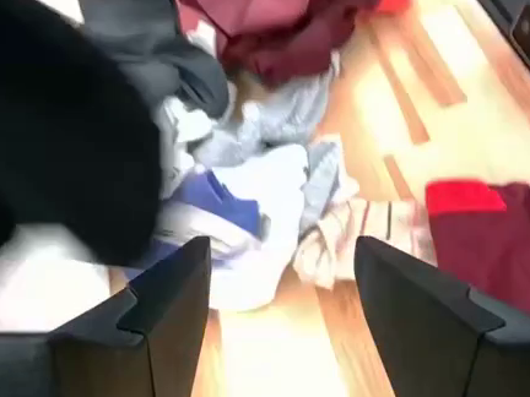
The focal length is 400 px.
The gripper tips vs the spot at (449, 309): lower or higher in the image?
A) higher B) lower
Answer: A) higher
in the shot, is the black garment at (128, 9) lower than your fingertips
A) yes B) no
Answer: B) no
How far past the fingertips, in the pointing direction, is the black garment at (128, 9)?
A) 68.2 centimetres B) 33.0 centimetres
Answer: B) 33.0 centimetres
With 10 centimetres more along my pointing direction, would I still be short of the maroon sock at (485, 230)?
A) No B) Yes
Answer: B) Yes
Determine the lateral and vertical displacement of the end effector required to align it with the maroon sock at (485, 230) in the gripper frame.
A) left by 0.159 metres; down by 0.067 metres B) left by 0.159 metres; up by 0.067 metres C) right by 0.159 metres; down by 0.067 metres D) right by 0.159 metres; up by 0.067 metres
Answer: C) right by 0.159 metres; down by 0.067 metres
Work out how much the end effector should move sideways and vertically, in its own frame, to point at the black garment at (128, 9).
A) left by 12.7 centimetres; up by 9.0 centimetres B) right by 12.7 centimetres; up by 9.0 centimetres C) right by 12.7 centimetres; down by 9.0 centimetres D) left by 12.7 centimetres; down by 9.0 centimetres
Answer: A) left by 12.7 centimetres; up by 9.0 centimetres
